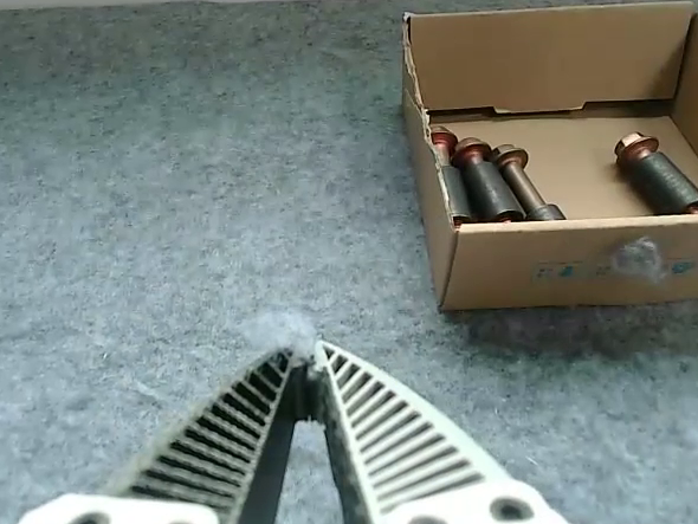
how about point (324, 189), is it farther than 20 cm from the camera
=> Yes.
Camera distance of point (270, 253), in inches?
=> Its depth is about 9.8 in.
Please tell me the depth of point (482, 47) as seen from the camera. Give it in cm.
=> Roughly 28.7 cm.
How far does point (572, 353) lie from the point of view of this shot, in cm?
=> Point (572, 353) sits about 21.4 cm away.
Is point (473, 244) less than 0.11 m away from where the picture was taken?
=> No.
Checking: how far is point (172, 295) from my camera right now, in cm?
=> Its depth is about 23.5 cm.
